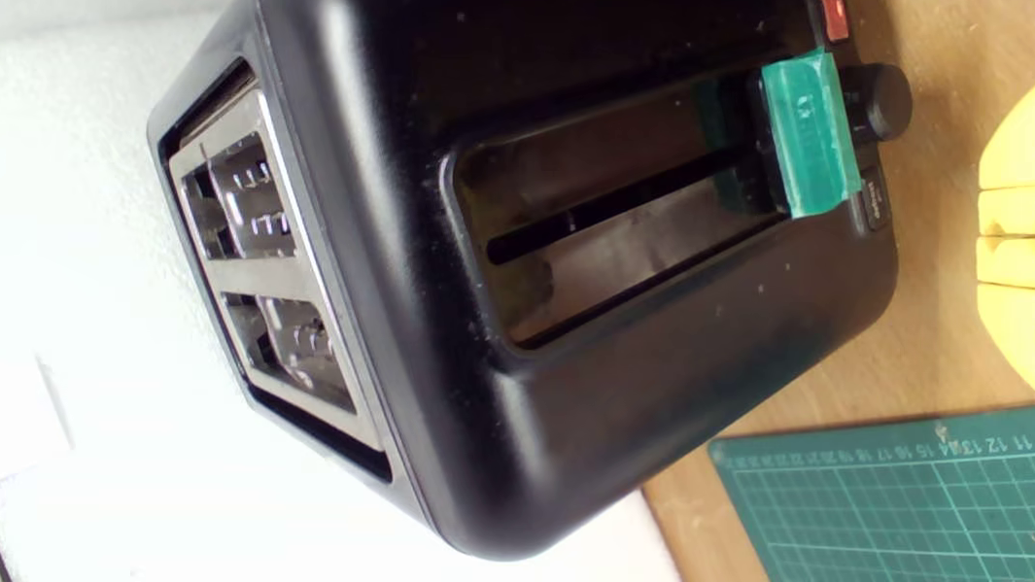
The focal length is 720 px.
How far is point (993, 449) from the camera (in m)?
0.391
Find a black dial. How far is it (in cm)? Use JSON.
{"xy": [877, 101], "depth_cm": 32.2}
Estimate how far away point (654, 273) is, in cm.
26.9
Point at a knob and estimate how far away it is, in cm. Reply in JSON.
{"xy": [809, 133], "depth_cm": 29.4}
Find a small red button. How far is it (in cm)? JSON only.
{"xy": [834, 11], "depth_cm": 33.7}
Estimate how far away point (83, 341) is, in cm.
56.5
